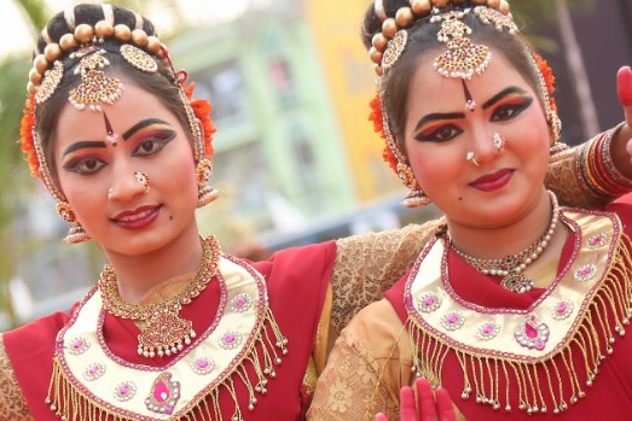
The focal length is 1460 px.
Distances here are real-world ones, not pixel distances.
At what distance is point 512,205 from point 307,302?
1.65 feet

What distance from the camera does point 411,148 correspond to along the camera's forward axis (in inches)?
111

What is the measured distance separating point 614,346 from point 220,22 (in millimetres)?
22038

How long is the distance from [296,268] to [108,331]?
16.4 inches

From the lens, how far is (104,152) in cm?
294

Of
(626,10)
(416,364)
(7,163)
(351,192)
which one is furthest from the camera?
(351,192)

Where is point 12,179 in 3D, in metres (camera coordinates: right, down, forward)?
(-2.28, -0.23, 11.08)

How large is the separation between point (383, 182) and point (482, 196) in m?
21.5

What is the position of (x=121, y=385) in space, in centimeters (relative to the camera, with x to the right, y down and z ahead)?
(-39, 35, 292)

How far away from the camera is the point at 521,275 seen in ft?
9.22

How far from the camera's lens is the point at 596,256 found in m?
2.75

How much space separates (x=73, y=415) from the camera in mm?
2952

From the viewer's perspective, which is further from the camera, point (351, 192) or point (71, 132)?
point (351, 192)

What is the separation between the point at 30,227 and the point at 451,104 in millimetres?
19981

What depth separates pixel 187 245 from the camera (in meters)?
3.05

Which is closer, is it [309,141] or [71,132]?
[71,132]

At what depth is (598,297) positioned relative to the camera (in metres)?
2.70

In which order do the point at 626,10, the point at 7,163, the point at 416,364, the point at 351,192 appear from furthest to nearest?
the point at 351,192 > the point at 7,163 > the point at 626,10 > the point at 416,364

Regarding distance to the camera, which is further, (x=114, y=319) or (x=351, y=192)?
(x=351, y=192)

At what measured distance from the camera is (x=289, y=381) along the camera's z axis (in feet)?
9.49

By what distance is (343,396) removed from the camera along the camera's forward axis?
277cm

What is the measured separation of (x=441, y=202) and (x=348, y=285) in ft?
1.20

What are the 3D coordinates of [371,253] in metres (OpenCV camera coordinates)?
(0.12, 0.09, 3.09)
